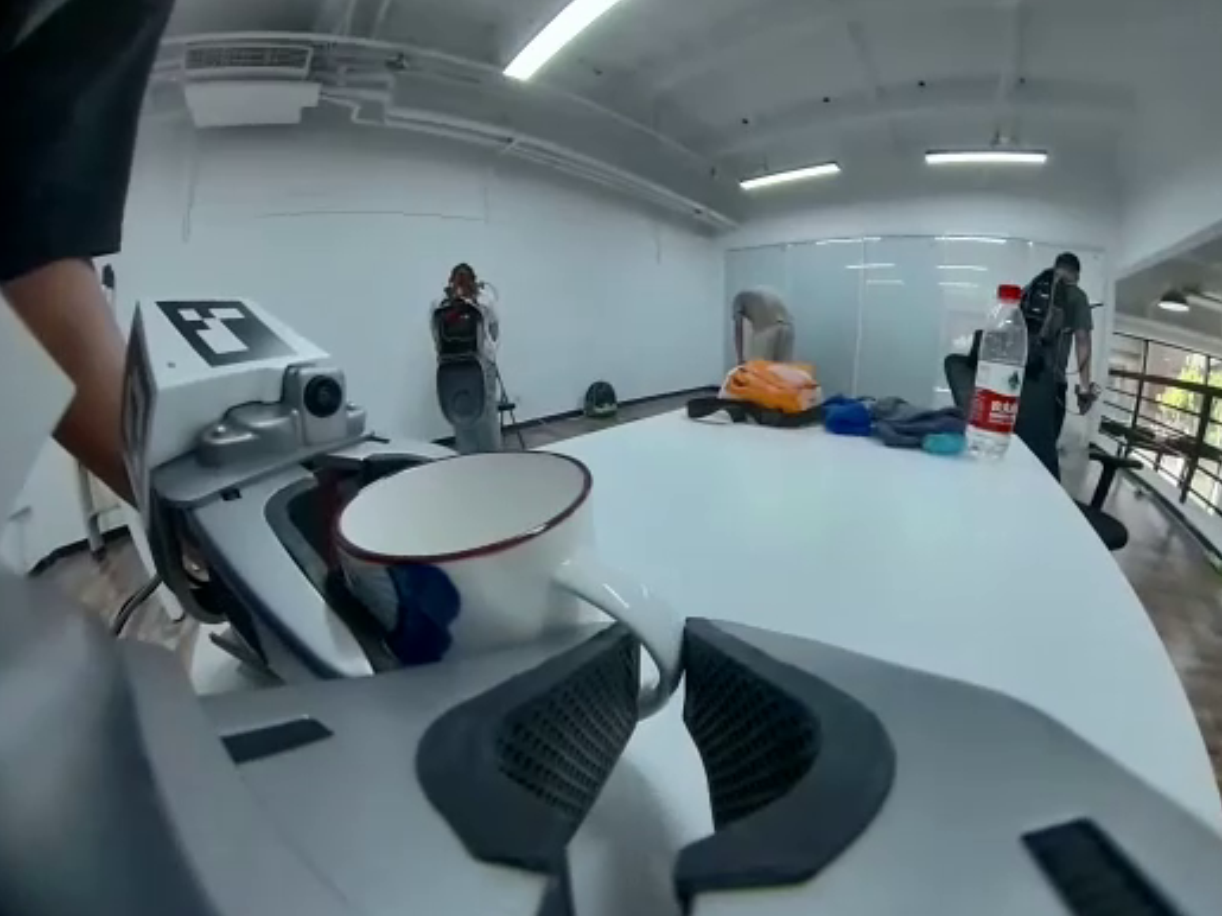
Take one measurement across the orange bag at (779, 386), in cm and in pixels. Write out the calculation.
Actual span ≈ 16.1 cm
Endpoints: (725, 382), (820, 390)
Span in pixels = √((820 − 725)² + (390 − 382)²) = 95 px
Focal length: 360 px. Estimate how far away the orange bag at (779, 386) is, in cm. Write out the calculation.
Depth = focal length × actual span / span in pixels = 360 × 16.1 / 95 = 61.0 cm
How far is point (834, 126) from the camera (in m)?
3.399
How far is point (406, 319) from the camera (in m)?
2.884
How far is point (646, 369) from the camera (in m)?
5.223
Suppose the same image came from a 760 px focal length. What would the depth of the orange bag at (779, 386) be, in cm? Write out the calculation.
Depth = focal length × actual span / span in pixels = 760 × 16.1 / 95 = 128.8 cm
